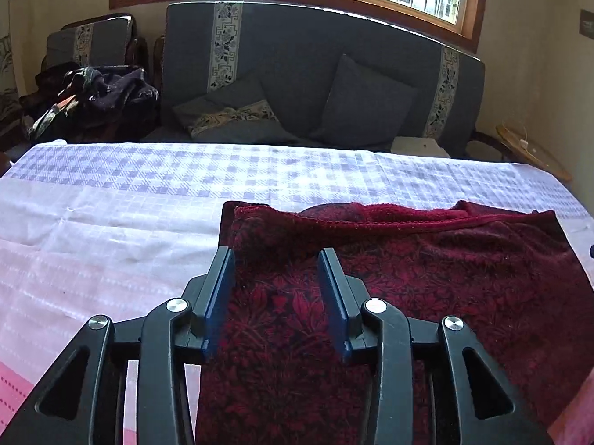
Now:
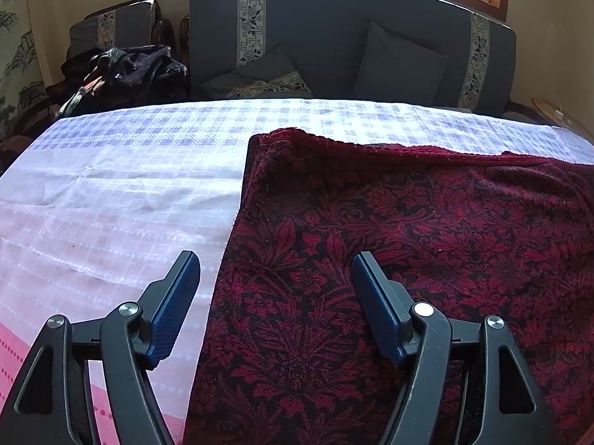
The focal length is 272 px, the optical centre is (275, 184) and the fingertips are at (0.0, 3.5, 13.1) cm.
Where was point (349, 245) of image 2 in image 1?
[312, 302]
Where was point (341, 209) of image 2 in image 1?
[303, 275]
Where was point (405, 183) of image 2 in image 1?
[358, 253]
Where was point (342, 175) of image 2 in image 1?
[305, 247]
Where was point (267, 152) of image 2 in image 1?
[242, 226]
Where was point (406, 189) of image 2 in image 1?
[359, 257]
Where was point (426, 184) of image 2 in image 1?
[377, 253]
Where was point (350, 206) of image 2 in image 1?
[311, 272]
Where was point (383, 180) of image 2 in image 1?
[339, 250]
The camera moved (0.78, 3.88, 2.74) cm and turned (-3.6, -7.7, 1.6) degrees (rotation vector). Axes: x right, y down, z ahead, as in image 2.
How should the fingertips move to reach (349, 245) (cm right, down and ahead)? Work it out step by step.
Same point in image 1: (312, 302)
Lens distortion: too large to triangulate
Depth by eye ~ 12.9 cm
Right of the camera ~ 3.7 cm
Down from the camera ~ 3.0 cm
From the fingertips = (right, down, depth) - fingertips = (3.7, 3.0, 12.9) - (0.0, 3.5, 13.1) = (3.7, -0.5, -0.2) cm
Would closing now pinch that exact spot? maybe
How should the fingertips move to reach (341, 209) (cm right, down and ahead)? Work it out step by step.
Same point in image 1: (303, 275)
Lens distortion: too large to triangulate
Depth by eye ~ 14.5 cm
Right of the camera = (x - centre x) * depth / focal length = (341 - 275) * 14.5 / 272 = 3.5 cm
Down from the camera = (y - centre y) * depth / focal length = (209 - 184) * 14.5 / 272 = 1.3 cm
From the fingertips = (right, down, depth) - fingertips = (3.5, 1.3, 14.5) - (0.0, 3.5, 13.1) = (3.5, -2.2, 1.4) cm
Would closing now pinch that exact spot? no
